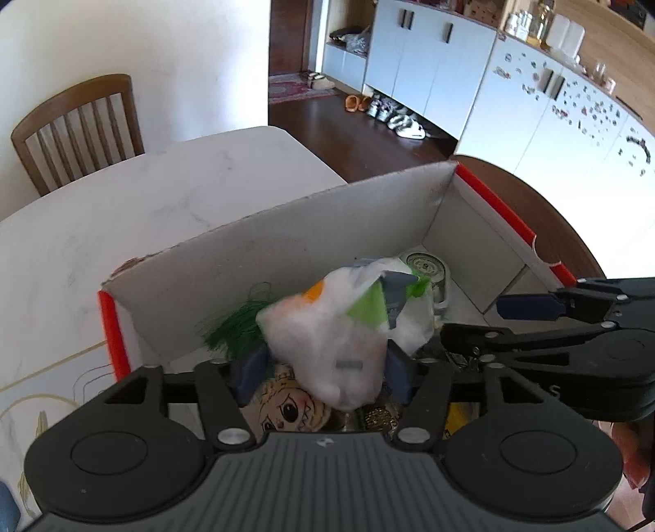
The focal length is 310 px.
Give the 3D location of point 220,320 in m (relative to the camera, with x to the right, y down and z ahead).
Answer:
(-0.077, 0.036, 0.218)

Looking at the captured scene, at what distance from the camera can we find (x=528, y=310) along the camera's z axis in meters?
0.176

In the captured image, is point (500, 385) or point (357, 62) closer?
point (500, 385)

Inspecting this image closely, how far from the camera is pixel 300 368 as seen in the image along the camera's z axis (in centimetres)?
13.0

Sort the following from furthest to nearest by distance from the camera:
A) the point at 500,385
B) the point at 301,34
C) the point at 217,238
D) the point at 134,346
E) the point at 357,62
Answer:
1. the point at 301,34
2. the point at 357,62
3. the point at 217,238
4. the point at 134,346
5. the point at 500,385

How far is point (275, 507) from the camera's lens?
0.131 feet

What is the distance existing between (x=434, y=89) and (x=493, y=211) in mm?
1927

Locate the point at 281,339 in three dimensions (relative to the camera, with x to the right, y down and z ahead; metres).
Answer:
(-0.018, 0.029, 0.130)

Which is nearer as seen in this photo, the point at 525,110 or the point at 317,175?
the point at 317,175

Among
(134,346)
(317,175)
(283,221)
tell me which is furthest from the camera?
(317,175)

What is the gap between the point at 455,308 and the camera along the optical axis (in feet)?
0.899

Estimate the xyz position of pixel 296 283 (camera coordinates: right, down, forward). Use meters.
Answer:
(-0.022, 0.009, 0.239)

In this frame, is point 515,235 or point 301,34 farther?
point 301,34

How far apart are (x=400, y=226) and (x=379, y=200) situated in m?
0.053

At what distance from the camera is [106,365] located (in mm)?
206

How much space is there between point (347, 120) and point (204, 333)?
87.59 inches

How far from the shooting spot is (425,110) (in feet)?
5.938

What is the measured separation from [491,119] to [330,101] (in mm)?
1357

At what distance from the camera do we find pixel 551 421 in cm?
5.2

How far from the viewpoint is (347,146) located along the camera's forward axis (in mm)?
1853

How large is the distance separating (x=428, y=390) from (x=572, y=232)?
0.426m

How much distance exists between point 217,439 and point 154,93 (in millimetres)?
1157

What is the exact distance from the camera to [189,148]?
394 mm
